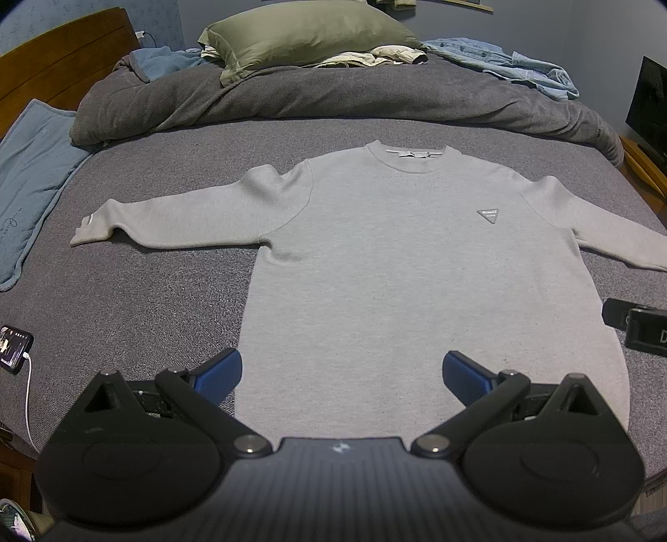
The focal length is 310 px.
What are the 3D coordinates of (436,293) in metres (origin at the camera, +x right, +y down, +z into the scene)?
(0.132, 0.017, 0.410)

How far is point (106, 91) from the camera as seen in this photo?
2.245 feet

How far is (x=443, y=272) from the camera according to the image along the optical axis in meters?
0.431

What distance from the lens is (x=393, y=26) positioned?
0.866m

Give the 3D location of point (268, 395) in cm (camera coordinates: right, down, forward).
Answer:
(-7.9, 12.8, 32.7)

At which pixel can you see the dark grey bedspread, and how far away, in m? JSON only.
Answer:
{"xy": [138, 304], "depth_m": 0.417}

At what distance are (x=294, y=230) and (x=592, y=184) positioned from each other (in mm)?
757

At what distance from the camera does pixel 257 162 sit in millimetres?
639

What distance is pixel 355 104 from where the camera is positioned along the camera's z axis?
731 mm

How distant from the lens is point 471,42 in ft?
3.213

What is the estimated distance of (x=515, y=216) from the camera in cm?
49.6

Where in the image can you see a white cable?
(28, 389)

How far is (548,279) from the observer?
0.406 metres

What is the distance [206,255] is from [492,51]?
4.261ft

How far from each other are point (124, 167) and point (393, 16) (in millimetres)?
2215

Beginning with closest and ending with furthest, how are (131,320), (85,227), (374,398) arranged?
(374,398), (131,320), (85,227)

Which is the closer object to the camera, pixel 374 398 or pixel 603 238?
pixel 374 398

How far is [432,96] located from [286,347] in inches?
29.04

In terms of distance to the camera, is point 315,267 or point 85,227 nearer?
point 315,267
